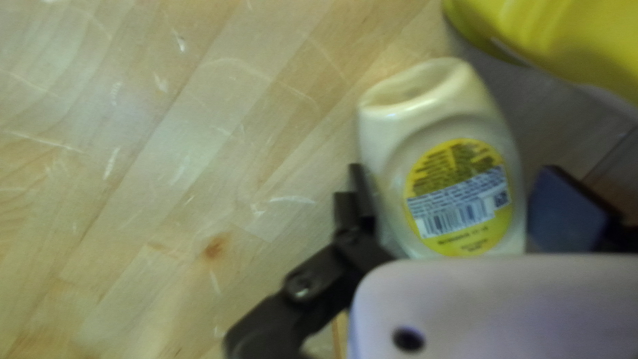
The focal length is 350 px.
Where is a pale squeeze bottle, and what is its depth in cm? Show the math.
Position in the image: (381, 149)
Edges: (366, 173), (517, 150)
Size in pixels = √((517 - 366)² + (173 - 150)²) = 153 px
Actual size ≈ 5.8 cm
Depth = focal length × actual size / size in pixels = 350 × 5.8 / 153 = 13.3 cm
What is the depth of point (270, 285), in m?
0.221
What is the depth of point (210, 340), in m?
0.249
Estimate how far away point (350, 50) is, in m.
0.144
